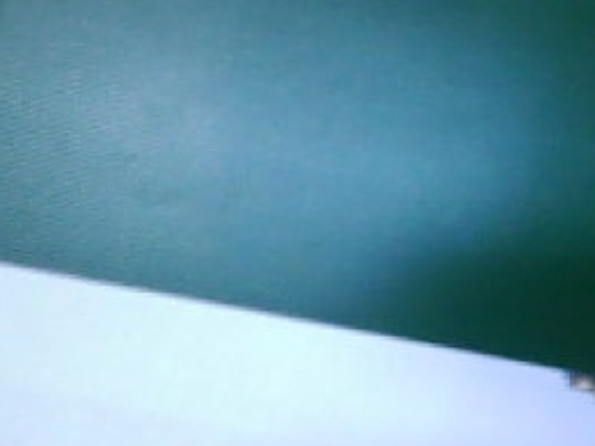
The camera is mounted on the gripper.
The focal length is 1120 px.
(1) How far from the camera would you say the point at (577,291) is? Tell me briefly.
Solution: The point at (577,291) sits about 18.8 centimeters away.
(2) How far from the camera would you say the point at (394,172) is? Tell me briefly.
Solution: The point at (394,172) sits about 19.4 centimeters away.
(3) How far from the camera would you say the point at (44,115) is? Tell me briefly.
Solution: The point at (44,115) sits about 20.4 centimeters away.
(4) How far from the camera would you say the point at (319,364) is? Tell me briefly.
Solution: The point at (319,364) sits about 26.5 centimeters away.
